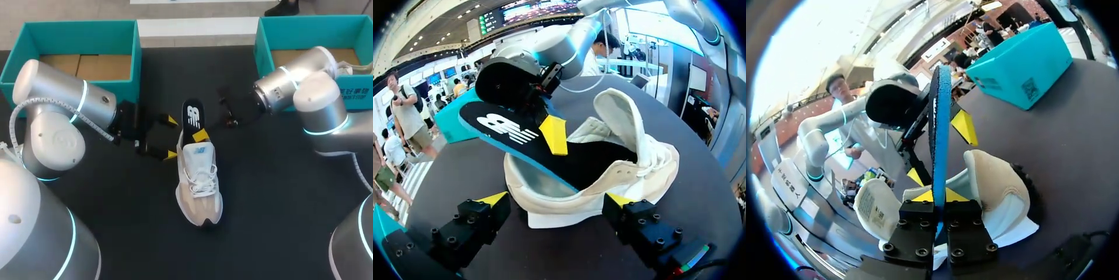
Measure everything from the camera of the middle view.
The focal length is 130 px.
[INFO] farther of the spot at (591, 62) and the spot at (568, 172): the spot at (591, 62)
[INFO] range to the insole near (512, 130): 11 cm
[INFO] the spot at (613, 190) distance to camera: 12 cm
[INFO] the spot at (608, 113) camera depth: 14 cm
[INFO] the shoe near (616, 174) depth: 11 cm
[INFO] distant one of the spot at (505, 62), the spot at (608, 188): the spot at (505, 62)
